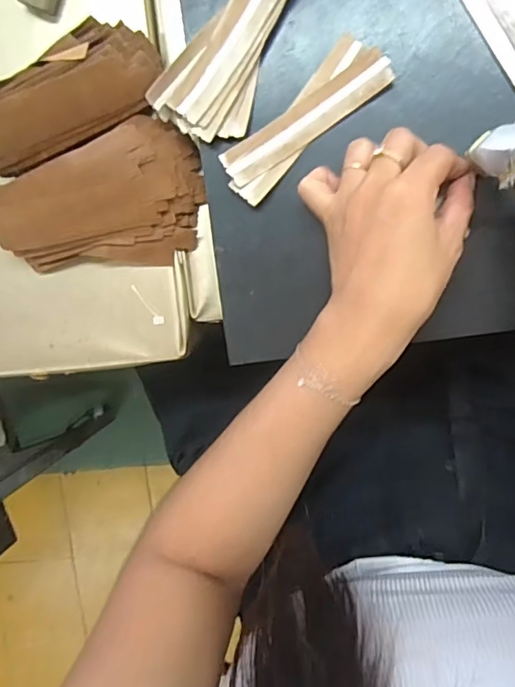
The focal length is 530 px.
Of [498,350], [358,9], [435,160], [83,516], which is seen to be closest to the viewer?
[435,160]

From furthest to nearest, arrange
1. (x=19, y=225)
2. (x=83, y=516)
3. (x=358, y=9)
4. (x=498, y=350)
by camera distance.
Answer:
(x=83, y=516) → (x=498, y=350) → (x=19, y=225) → (x=358, y=9)

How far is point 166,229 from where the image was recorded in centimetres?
36.3

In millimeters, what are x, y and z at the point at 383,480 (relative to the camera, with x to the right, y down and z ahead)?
(98, 103, 413)

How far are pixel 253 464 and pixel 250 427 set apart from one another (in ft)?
0.068

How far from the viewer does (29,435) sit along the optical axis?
1300 millimetres

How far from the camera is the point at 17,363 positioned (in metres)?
0.418

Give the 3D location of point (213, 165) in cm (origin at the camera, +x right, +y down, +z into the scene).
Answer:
(-2.9, -11.9, 34.1)

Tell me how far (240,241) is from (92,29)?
165 millimetres

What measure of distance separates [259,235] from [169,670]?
9.46 inches

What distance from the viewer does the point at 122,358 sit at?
1.320ft

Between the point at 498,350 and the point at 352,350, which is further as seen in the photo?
the point at 498,350

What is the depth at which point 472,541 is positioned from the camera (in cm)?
37.2

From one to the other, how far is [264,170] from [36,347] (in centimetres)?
21.5

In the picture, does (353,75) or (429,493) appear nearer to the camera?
(353,75)

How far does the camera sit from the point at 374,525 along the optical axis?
39.0cm

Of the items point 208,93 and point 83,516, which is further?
point 83,516

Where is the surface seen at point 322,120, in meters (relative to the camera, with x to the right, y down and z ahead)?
(0.042, -0.146, 0.325)

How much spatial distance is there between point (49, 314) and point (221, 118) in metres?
0.193

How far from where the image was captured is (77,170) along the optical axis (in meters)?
0.334

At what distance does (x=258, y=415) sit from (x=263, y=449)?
0.064 ft

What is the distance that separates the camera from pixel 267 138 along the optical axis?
332mm

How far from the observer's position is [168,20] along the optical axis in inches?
14.22
